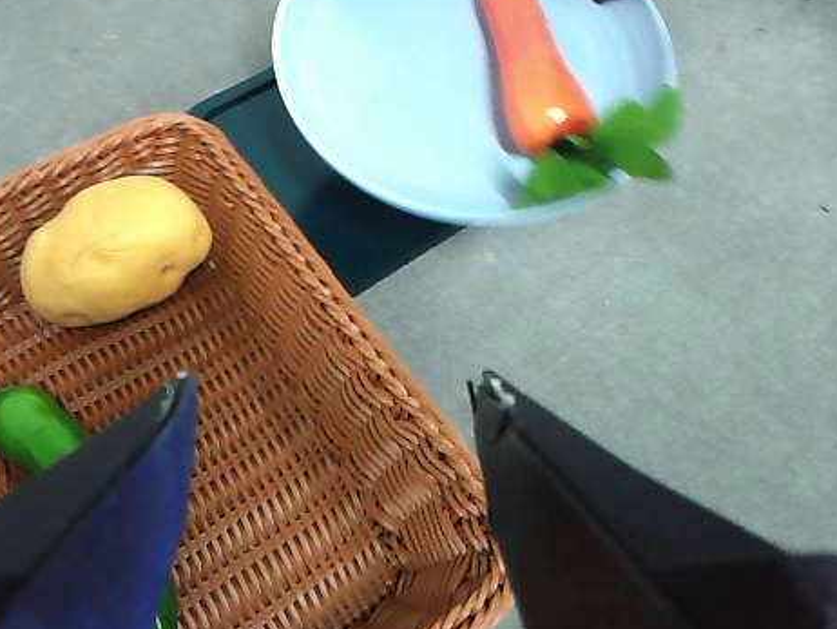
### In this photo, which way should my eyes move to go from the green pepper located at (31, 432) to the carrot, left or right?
Right.

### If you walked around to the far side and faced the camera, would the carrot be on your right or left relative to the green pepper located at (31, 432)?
Left.

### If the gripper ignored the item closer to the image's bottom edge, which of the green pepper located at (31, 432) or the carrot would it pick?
The carrot.

